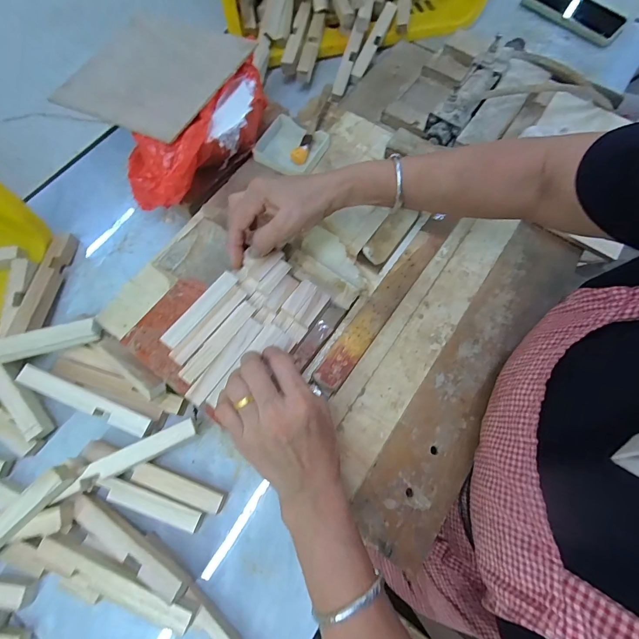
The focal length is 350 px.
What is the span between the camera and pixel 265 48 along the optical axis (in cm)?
53.7

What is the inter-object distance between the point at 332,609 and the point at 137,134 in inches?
18.38

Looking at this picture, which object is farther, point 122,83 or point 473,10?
point 473,10

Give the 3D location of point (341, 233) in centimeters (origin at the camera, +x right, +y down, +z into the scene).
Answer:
(2.6, -10.2, 40.8)

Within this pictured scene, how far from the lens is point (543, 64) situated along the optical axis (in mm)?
476

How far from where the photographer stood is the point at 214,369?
0.324 m

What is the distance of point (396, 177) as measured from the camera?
323 millimetres

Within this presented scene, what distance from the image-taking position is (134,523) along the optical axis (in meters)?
0.336

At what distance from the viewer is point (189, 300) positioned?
14.27 inches

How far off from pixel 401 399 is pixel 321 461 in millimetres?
116

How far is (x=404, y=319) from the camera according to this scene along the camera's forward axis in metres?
0.378

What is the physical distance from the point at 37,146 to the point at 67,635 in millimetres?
597

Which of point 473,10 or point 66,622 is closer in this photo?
point 66,622

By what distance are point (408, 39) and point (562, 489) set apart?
667 mm

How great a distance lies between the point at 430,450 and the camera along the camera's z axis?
1.172 ft

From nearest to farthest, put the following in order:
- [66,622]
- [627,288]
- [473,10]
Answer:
[627,288] < [66,622] < [473,10]

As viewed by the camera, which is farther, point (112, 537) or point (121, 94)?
point (121, 94)

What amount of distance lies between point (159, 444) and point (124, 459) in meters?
0.035

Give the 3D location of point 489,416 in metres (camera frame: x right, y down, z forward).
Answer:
(0.138, 0.079, 0.282)

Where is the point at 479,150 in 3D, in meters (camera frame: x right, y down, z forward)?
(0.144, -0.152, 0.312)

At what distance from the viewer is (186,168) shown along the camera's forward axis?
364 mm

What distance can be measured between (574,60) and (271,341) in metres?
0.726

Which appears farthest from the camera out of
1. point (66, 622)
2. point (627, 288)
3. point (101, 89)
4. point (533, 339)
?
point (101, 89)
